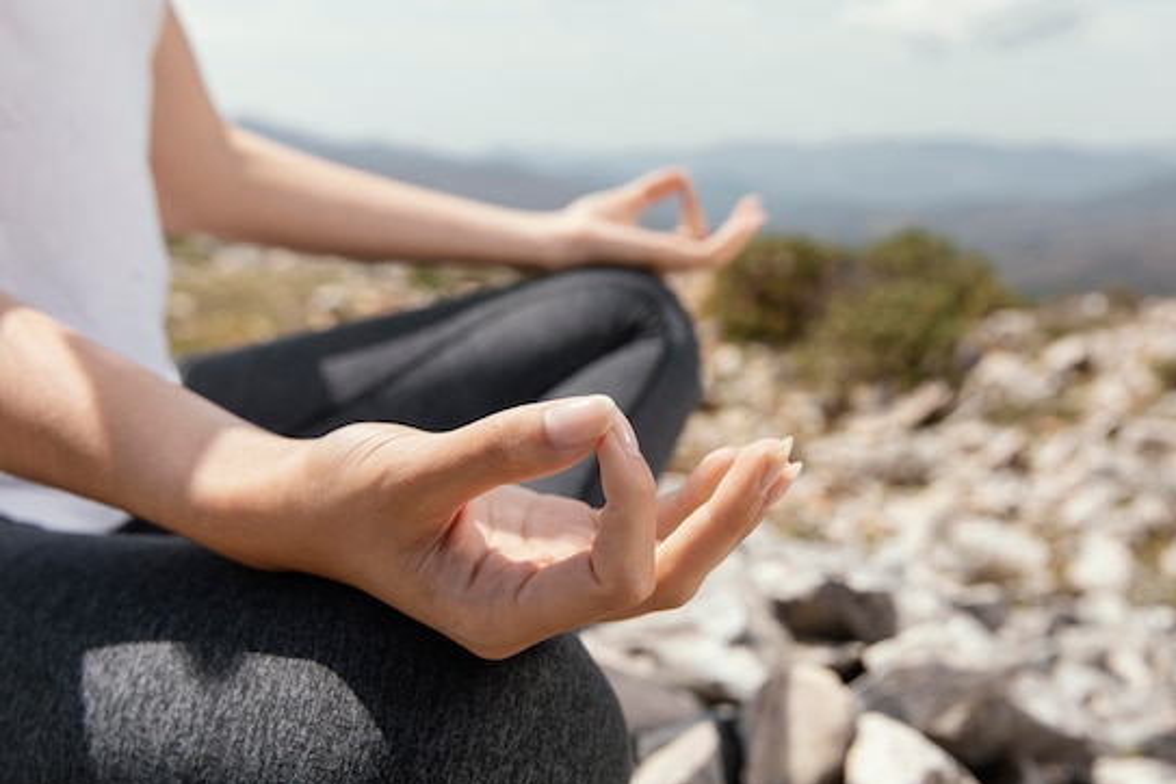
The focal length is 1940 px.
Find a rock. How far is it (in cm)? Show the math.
Pixel: (839, 613)
Edges: (774, 611), (895, 616)
Apparent size = sqrt((895 - 774)**2 + (616 - 611)**2) = 121 px
Actual size ~ 14.1 cm
Depth = focal length * actual size / apparent size = 1940 * 14.1 / 121 = 226.1 cm
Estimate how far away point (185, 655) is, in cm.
130.1
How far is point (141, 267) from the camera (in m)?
1.662
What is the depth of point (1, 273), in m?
1.577
